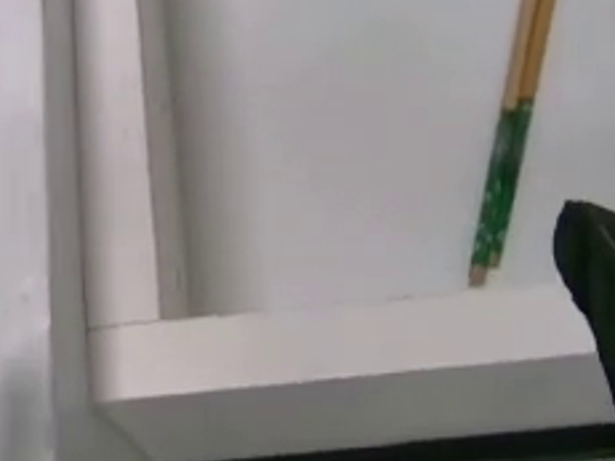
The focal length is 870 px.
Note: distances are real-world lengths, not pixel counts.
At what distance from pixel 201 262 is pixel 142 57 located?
13.5 cm

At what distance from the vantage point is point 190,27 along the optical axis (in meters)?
0.396

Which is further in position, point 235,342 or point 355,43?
point 355,43

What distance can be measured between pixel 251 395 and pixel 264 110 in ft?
0.597

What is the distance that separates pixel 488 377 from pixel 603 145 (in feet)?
0.571

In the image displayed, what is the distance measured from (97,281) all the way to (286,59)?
0.202m

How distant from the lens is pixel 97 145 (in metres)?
0.220

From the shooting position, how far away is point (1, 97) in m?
0.186

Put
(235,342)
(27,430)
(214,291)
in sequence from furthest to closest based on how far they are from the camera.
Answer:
1. (214,291)
2. (235,342)
3. (27,430)

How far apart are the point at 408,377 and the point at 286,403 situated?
0.036m

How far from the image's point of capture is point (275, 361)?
0.215 m

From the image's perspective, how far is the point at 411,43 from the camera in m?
0.391

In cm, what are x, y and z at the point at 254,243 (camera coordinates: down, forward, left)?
(0.5, 35.8, 2.2)

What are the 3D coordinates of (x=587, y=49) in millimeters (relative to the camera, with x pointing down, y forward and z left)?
(-77, 396, -116)

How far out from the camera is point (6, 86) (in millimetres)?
187

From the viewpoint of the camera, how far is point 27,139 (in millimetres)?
183

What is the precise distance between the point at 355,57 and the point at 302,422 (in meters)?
0.177

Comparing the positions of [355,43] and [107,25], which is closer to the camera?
[107,25]

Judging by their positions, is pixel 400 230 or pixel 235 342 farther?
pixel 400 230

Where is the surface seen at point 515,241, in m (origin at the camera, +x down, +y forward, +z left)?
(0.004, 0.361, -0.080)

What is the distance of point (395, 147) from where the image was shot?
373 millimetres

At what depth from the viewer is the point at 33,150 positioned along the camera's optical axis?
182mm

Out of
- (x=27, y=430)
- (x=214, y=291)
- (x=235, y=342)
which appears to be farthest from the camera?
(x=214, y=291)
